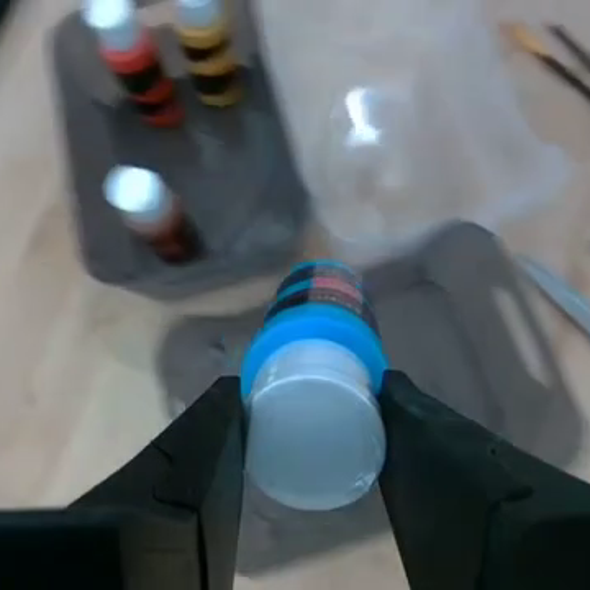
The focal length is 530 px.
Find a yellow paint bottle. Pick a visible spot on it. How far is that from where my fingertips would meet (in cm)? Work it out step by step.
Where the fingertips would meet: pixel (304, 396), depth: about 11.0 cm
Yellow paint bottle: pixel (205, 35), depth: about 34.2 cm
Forward = object depth - fingertip depth = 34.2 - 11.0 = 23.2 cm
Right of the fingertips: about -4.2 cm
Down from the fingertips: about -19.3 cm
Straight-line distance = sqrt(forward^2 + right^2 + down^2) = sqrt(23.2^2 + (-4.2)^2 + (-19.3)^2) = 30.5 cm
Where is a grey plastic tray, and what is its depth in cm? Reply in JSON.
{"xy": [220, 158], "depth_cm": 41.3}
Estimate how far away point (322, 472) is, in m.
0.101
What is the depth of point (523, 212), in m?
0.382
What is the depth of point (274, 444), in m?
0.101
